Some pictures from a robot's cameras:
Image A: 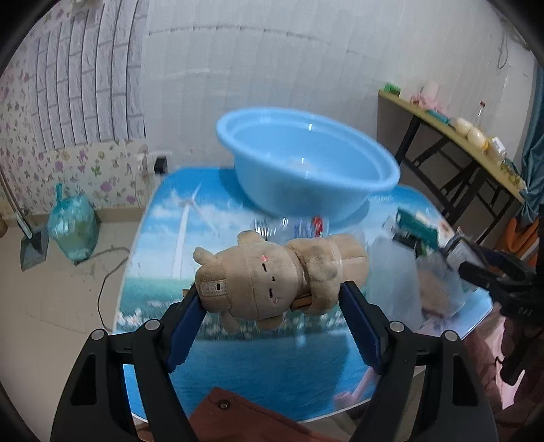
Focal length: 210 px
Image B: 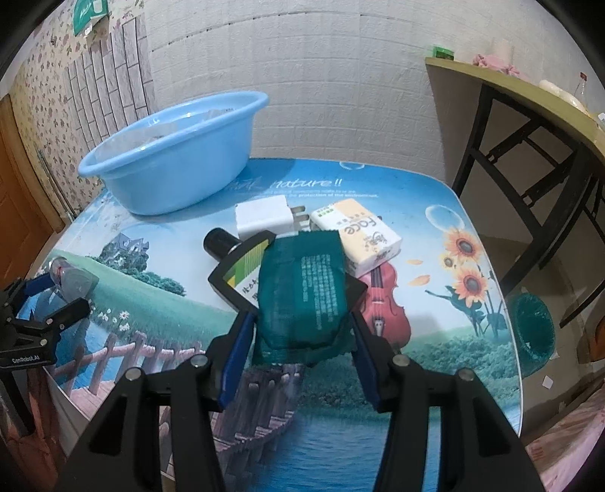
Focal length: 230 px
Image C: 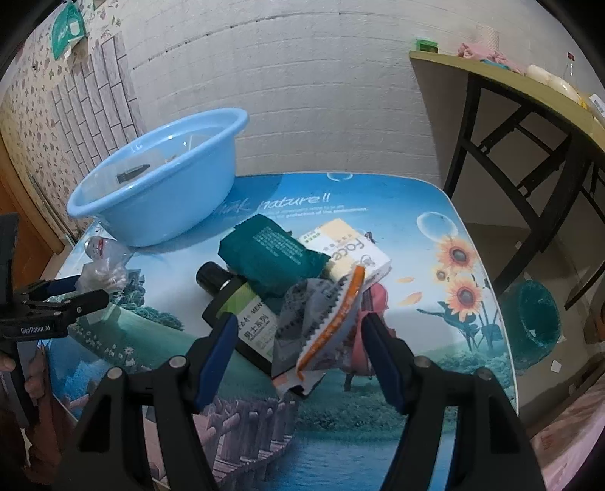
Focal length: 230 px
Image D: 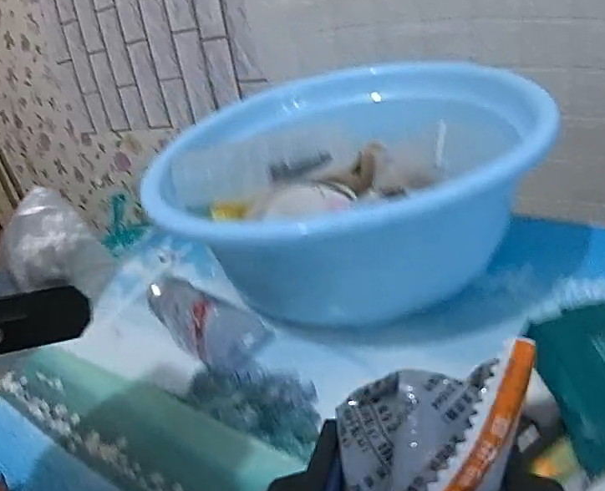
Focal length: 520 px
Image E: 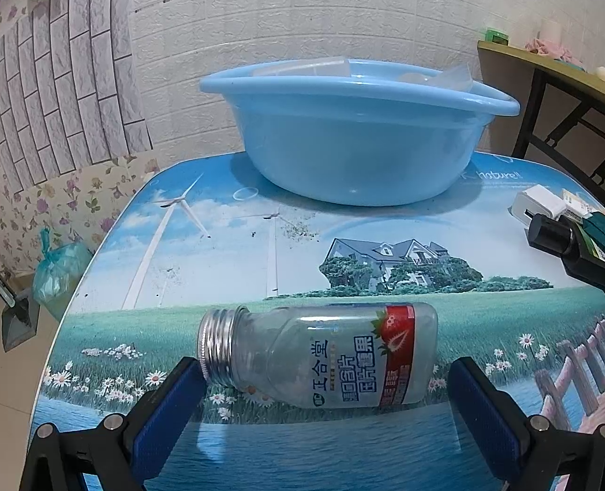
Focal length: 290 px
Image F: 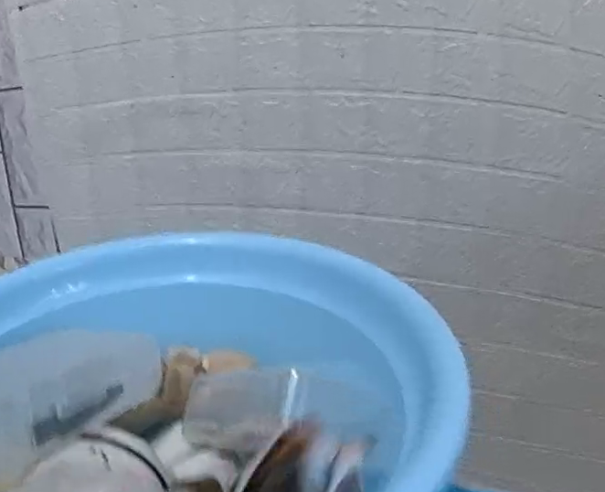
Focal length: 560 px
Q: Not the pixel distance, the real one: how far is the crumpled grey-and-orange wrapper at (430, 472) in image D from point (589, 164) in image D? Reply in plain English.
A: Roughly 76.0cm.
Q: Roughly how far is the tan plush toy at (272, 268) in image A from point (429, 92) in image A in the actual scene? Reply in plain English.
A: roughly 100.7cm
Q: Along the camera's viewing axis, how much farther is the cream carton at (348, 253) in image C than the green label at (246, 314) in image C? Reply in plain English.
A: By about 2.7cm.
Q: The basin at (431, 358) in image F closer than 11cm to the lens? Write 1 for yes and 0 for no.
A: 0
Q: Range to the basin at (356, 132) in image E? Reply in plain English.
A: I'd say 14.4cm.
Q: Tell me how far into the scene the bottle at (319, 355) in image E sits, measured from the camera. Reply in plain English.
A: Estimated at 8.8cm.
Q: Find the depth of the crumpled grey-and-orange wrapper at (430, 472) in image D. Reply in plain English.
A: Close to 8.5cm.
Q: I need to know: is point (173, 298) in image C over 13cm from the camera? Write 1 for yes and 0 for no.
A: 1
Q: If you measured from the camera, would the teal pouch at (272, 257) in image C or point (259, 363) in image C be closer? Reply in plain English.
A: Point (259, 363) in image C is closer to the camera.
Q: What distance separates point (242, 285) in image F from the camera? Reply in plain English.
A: Somewhere near 31.7cm.
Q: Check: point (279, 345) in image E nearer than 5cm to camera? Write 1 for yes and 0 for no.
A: 0
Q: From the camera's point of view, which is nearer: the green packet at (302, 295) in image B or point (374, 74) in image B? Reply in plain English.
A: Should be the green packet at (302, 295) in image B.
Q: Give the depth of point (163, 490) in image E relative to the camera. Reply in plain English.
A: About 7.0cm from the camera.
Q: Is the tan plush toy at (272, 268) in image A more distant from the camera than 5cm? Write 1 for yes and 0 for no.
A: 1
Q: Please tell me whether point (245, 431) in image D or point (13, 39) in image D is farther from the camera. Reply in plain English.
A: The farther one is point (13, 39) in image D.
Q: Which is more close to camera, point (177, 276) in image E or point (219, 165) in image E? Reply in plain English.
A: That would be point (177, 276) in image E.
